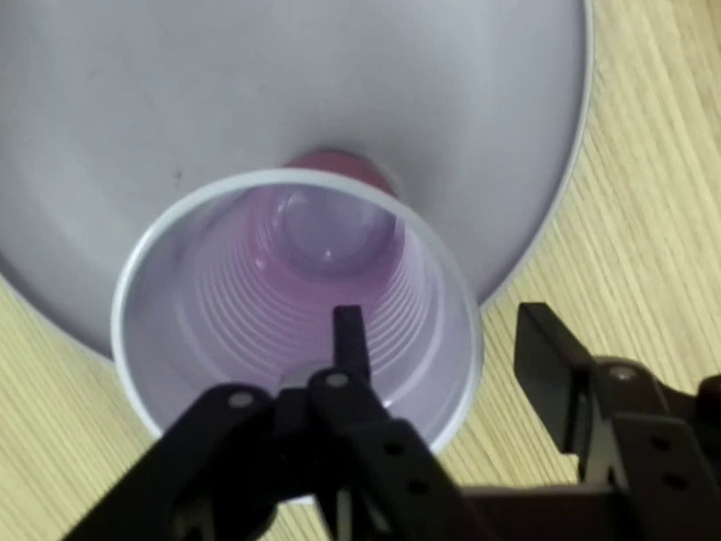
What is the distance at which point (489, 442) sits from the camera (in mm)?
300

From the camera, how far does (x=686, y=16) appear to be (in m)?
0.240

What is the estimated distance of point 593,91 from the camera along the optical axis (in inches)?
9.84

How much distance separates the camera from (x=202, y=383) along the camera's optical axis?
0.183m

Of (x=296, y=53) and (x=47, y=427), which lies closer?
(x=296, y=53)

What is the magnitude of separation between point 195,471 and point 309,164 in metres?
0.170

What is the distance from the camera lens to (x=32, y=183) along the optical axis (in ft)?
0.888

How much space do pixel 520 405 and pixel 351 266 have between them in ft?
0.347

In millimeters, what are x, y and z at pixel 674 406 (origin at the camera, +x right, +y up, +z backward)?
(60, -26, -128)

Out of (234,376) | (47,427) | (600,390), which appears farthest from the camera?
(47,427)

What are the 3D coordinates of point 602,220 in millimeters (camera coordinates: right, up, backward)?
(97, 20, -265)

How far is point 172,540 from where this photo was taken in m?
0.085

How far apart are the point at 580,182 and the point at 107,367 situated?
8.90 inches

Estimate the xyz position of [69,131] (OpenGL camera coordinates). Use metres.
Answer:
(-0.121, 0.058, -0.264)

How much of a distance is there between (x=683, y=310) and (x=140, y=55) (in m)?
0.244

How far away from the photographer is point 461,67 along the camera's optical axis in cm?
24.8

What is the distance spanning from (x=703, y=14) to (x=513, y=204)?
92 mm

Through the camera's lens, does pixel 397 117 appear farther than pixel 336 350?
Yes

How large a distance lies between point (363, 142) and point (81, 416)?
19.4cm

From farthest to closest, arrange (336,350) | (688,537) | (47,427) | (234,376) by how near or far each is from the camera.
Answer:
1. (47,427)
2. (234,376)
3. (336,350)
4. (688,537)

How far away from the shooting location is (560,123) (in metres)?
0.249

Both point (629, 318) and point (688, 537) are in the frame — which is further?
point (629, 318)

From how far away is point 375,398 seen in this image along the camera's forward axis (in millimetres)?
121
